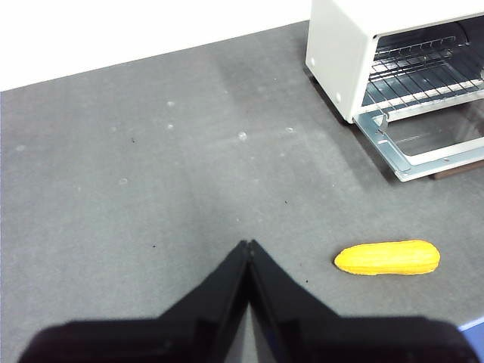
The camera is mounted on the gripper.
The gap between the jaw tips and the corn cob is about 382 millimetres.
